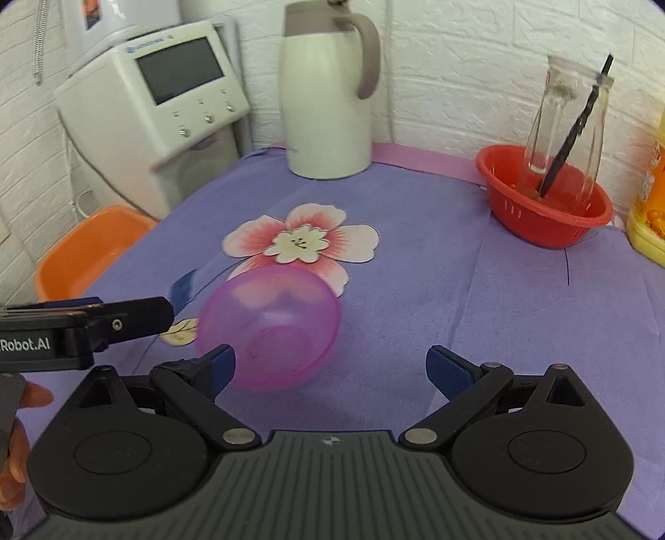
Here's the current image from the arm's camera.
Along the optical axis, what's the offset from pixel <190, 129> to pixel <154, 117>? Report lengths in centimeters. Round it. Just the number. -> -6
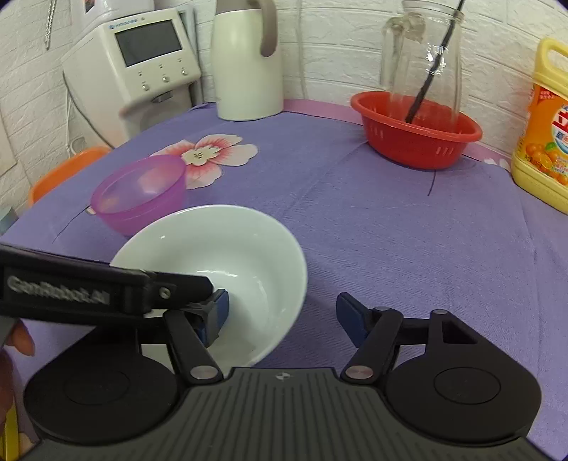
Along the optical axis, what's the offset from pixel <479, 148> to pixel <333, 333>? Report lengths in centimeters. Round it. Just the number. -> -19
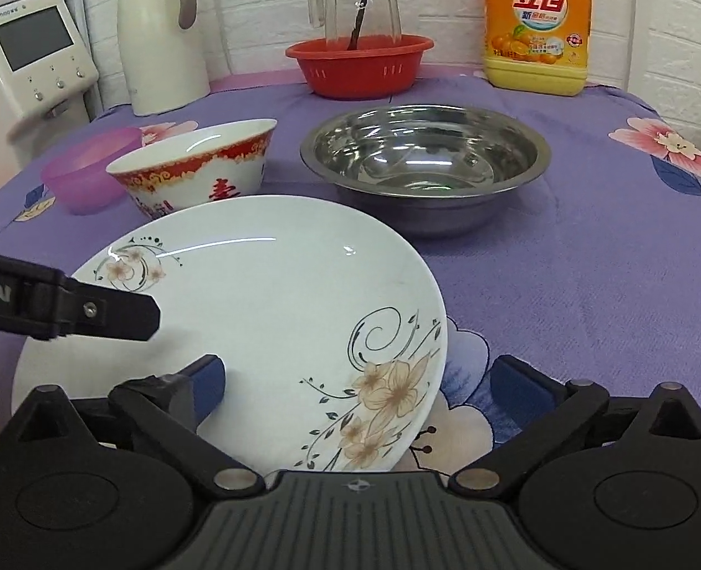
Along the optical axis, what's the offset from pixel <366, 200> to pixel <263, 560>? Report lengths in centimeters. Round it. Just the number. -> -16
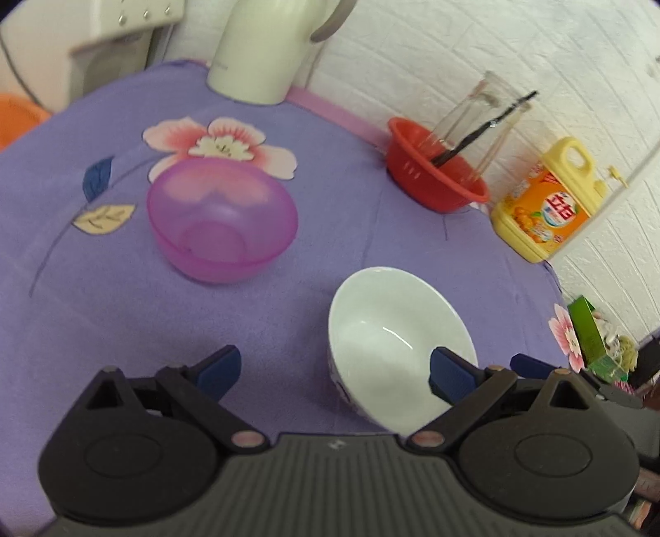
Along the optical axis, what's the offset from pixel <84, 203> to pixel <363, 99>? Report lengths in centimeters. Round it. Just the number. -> 31
